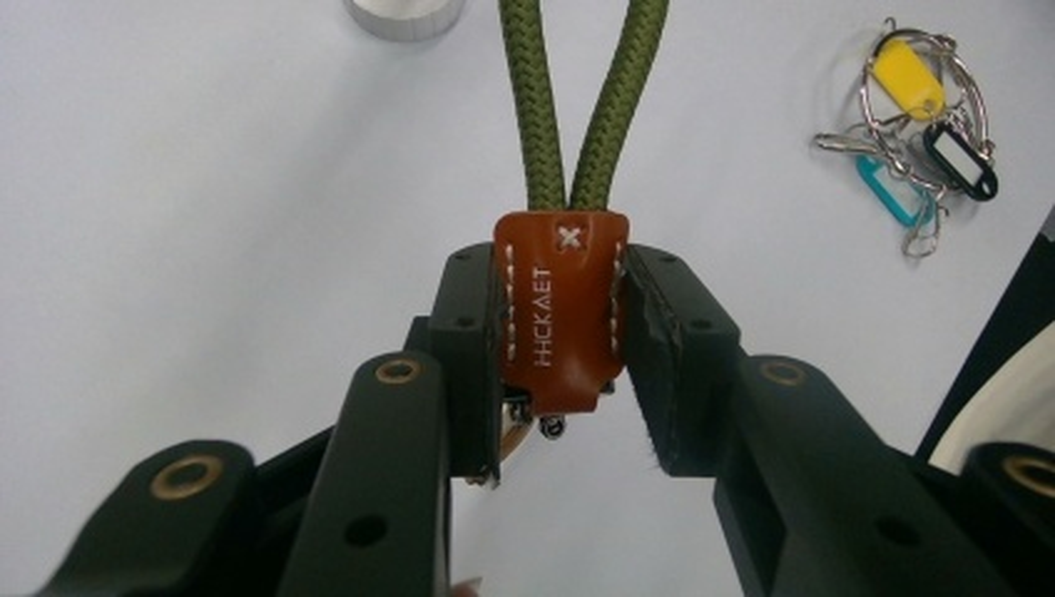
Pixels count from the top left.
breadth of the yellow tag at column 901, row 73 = 2.4 cm.
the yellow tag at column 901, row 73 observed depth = 27.8 cm.
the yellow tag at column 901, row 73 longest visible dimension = 4.5 cm.
